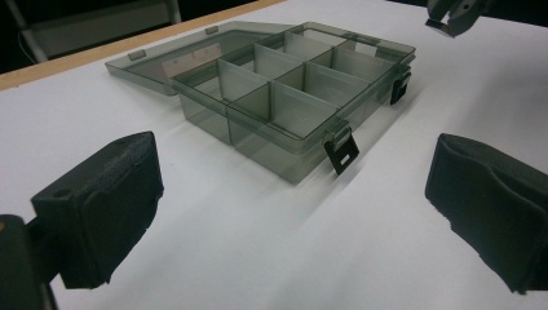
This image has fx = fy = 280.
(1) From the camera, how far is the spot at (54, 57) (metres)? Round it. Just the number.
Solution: 1.36
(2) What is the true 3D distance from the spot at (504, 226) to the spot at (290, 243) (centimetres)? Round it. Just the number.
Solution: 11
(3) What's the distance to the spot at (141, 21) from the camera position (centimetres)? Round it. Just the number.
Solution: 160
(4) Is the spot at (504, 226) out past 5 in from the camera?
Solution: No.
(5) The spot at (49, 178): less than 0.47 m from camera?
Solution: Yes.
